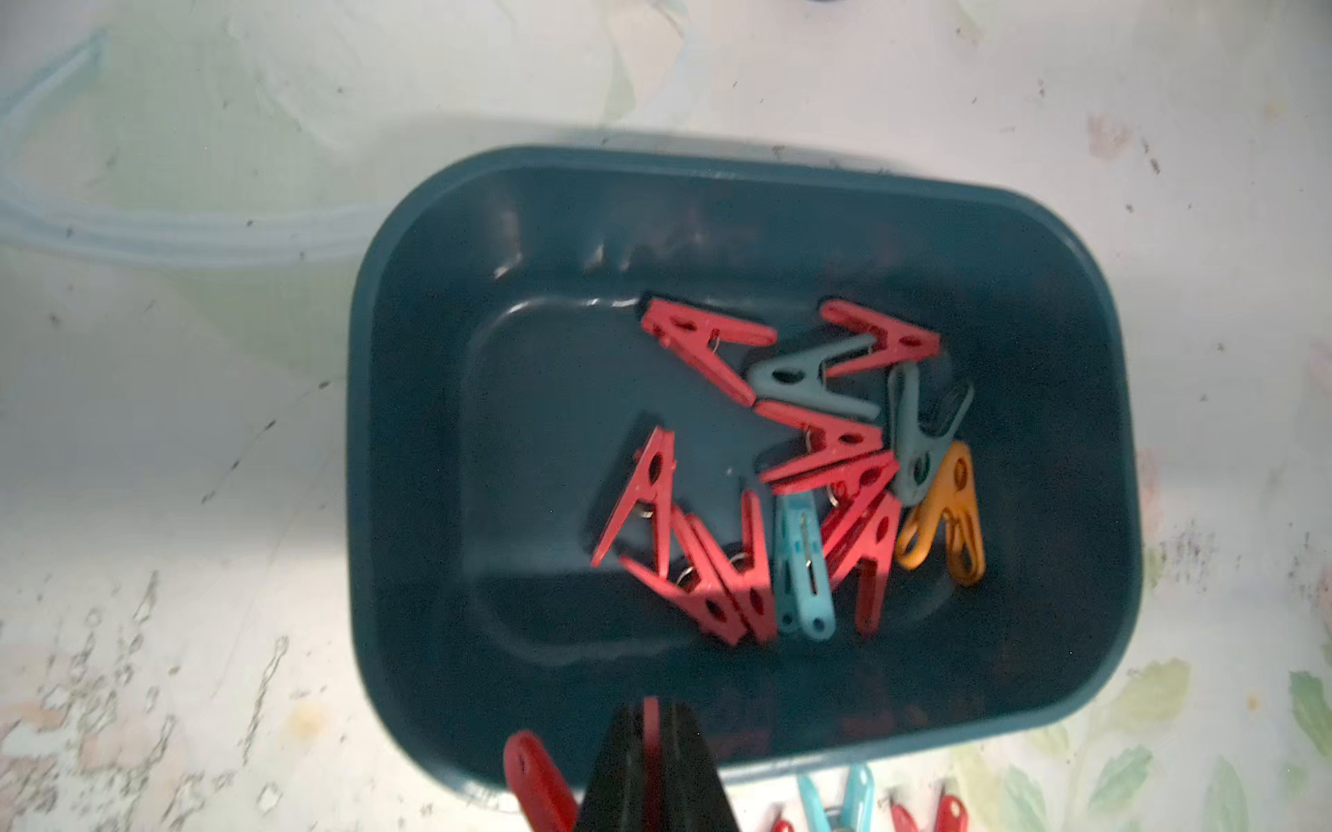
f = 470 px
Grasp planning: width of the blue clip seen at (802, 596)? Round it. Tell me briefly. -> 2 cm wide.
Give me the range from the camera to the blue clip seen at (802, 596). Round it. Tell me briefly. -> Around 18 cm.
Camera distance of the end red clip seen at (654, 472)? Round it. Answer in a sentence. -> It's about 19 cm away.
